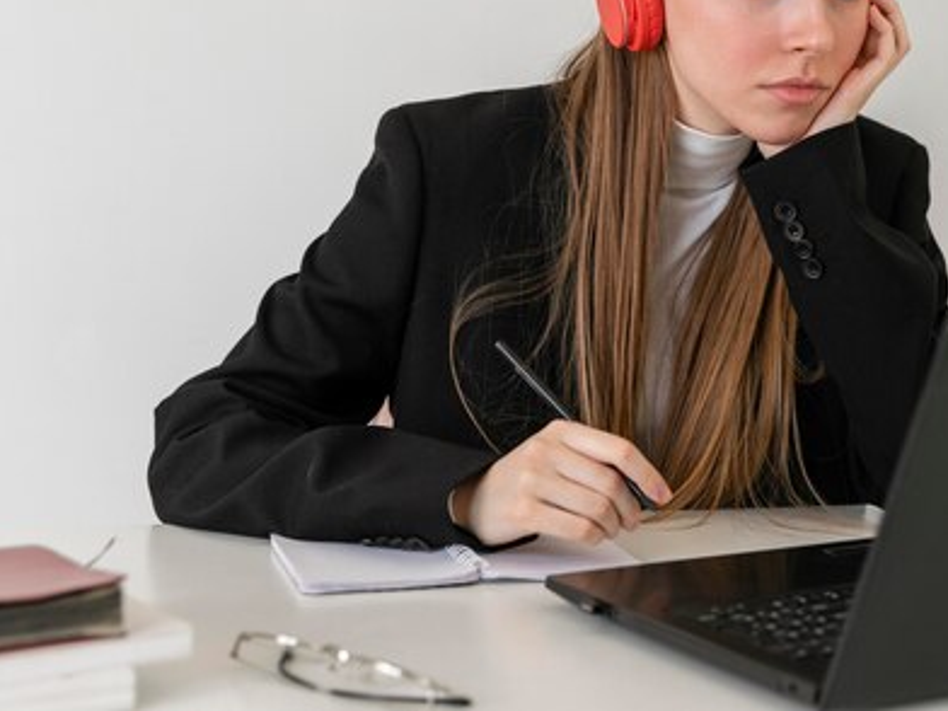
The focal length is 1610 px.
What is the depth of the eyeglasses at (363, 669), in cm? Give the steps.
Edge pixels: (233, 643), (468, 707)
Real span ≈ 13.3 cm
Span in pixels = √((468 - 233)² + (707 - 643)²) = 244 px
Distance from the camera = focal length · real span / span in pixels = 1610 · 13.3 / 244 = 87.8 cm
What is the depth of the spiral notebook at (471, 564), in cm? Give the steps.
Edge pixels: (272, 555), (635, 562)
Real span ≈ 26.3 cm
Span in pixels = √((635 - 272)² + (562 - 555)²) = 363 px
Distance from the camera = focal length · real span / span in pixels = 1610 · 26.3 / 363 = 116.6 cm
